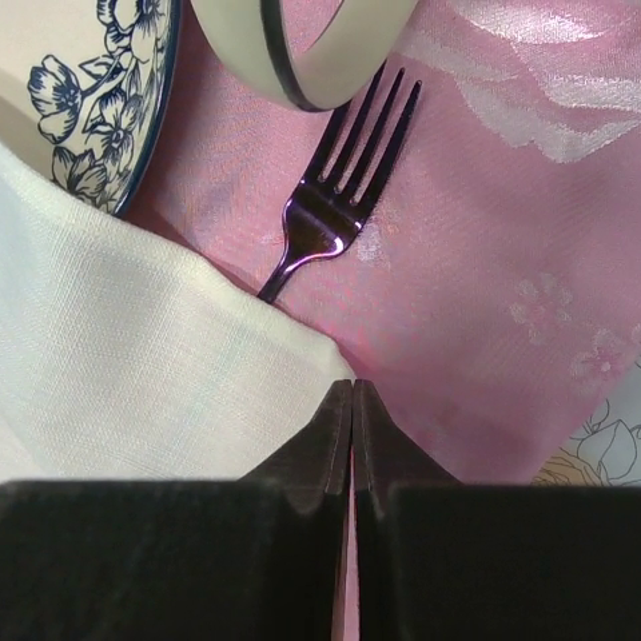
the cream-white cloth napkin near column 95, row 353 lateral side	left
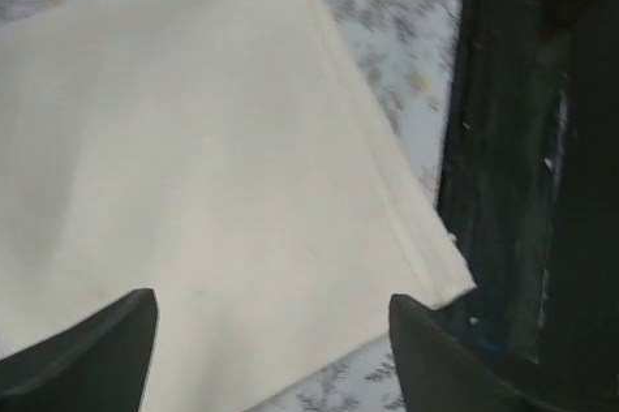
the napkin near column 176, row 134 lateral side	left
